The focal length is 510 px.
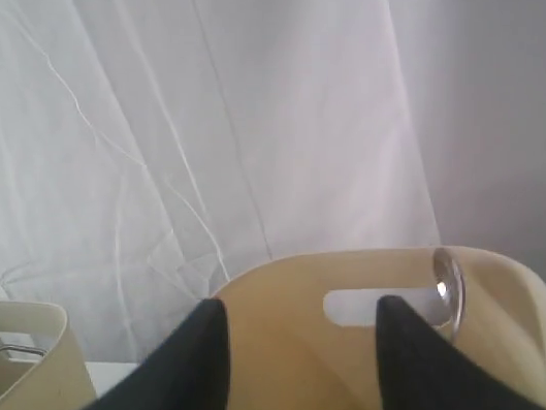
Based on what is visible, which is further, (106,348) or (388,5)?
(106,348)

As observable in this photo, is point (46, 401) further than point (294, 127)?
No

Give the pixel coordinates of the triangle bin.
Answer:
(501, 270)

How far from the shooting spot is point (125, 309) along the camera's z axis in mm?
599

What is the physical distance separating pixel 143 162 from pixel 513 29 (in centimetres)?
34.1

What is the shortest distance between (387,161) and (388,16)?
4.45 inches

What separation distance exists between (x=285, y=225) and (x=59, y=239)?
0.277m

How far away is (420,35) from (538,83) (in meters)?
0.088

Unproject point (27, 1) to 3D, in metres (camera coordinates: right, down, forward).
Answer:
(-0.219, -0.182, 0.464)

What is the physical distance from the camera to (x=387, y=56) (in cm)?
37.7

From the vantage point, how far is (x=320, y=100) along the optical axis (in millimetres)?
412

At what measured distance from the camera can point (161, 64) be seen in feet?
1.470

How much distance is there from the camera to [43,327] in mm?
355

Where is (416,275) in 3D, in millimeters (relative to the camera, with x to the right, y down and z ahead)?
(77, 38, 273)

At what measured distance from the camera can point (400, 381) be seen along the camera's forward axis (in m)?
0.090

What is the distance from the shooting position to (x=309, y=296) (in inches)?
11.98

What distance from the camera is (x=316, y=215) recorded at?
457 millimetres

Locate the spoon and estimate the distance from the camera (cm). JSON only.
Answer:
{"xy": [448, 291], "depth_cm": 26.4}

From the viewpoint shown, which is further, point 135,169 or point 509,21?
point 135,169
